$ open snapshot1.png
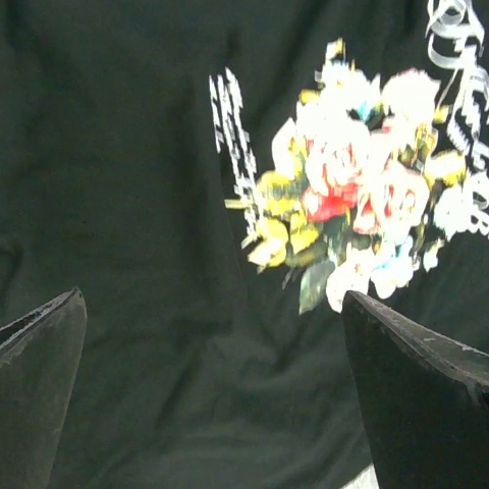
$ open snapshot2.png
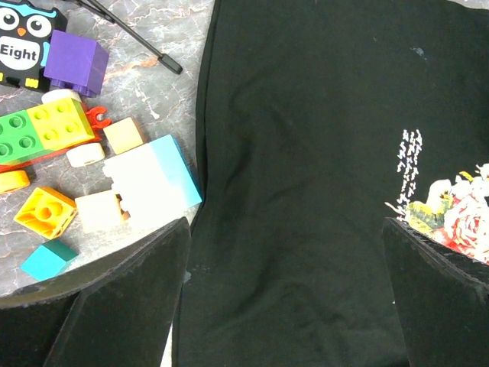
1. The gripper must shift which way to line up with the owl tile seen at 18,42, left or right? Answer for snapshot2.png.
left
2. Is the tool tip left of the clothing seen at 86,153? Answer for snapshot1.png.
nope
